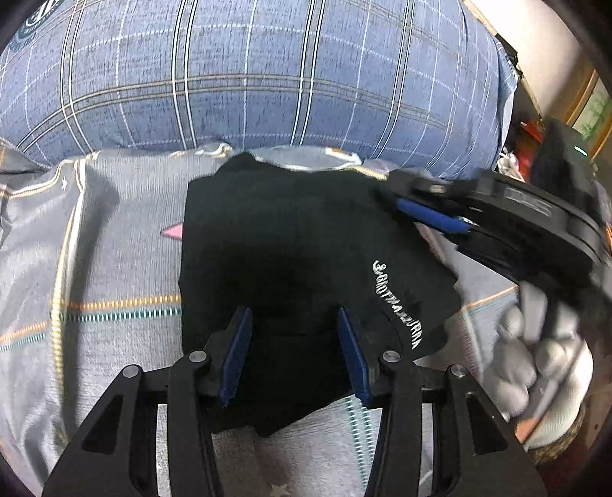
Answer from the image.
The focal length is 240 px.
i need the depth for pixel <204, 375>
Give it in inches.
Around 2.7 inches

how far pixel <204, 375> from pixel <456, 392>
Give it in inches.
Around 3.4 inches

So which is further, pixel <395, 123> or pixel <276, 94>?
Pixel <395, 123>

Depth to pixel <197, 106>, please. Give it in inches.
Around 8.1 inches

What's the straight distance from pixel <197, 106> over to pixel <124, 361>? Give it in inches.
Around 9.8 inches

